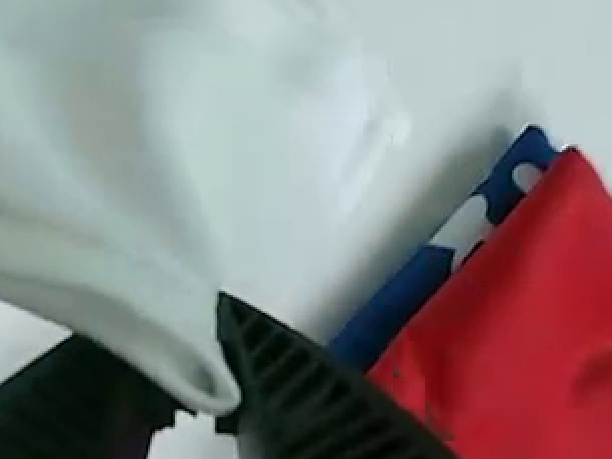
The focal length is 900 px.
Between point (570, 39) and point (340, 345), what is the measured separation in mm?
135

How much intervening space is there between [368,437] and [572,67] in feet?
0.819

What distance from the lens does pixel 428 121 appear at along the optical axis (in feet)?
1.009

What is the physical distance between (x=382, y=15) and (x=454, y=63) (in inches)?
1.20

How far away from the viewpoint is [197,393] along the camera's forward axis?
122 millimetres

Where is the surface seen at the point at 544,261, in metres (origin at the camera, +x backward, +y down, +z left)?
(-0.282, 0.010, -0.073)

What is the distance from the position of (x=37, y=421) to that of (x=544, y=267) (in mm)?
206

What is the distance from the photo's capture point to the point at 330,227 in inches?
11.60

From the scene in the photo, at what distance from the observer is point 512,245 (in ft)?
0.931

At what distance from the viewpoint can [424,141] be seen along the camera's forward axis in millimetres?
308

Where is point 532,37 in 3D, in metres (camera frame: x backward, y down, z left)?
(-0.317, -0.067, -0.078)

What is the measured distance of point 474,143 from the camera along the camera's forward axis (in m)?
0.313

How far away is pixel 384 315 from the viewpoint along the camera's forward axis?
0.971ft

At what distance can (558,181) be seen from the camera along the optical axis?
28.7 cm

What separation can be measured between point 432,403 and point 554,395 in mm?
46

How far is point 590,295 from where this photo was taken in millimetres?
294

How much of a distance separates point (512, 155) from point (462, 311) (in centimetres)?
6.1

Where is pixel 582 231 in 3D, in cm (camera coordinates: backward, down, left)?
(-28.6, 0.0, -8.5)
